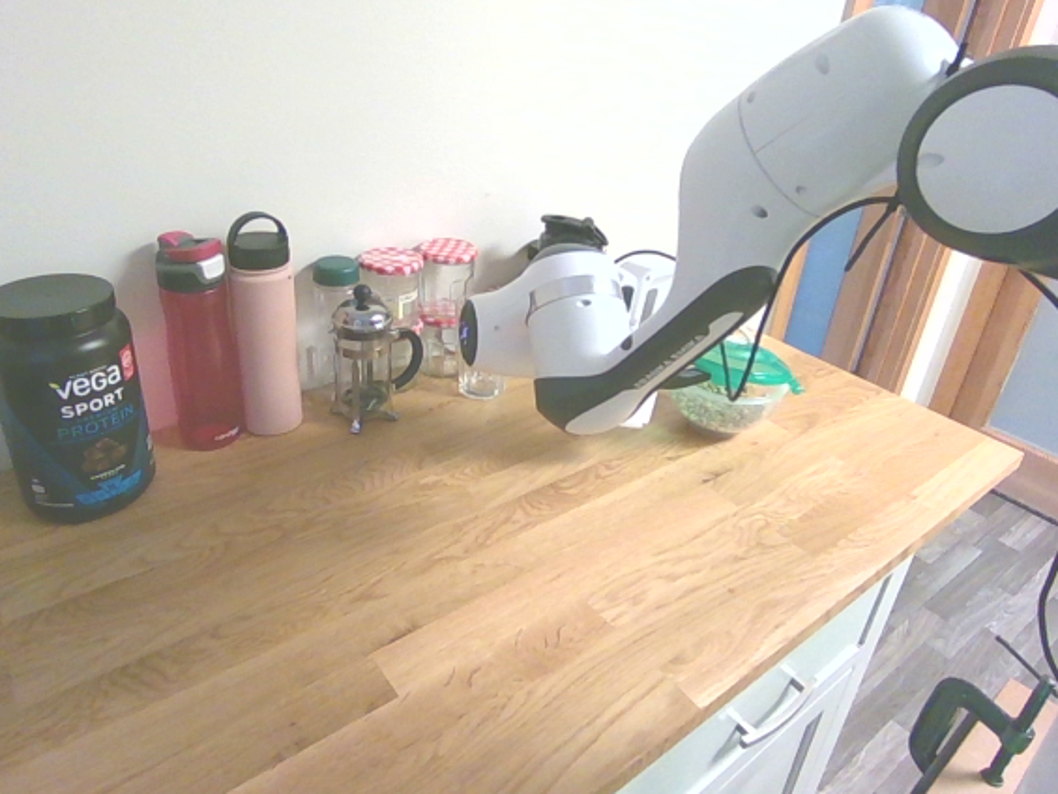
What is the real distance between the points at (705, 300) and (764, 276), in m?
0.044
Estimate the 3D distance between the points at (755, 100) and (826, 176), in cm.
6.8
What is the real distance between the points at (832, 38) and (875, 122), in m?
0.059
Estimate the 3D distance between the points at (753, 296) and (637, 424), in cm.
36.7
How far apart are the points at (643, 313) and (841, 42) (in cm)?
41.4
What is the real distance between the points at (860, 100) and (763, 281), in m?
0.140
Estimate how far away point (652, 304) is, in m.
0.822
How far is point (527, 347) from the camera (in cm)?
74.0
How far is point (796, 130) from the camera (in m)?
0.453
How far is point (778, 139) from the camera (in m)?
0.463
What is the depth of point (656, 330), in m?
0.576
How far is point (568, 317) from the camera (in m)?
0.665
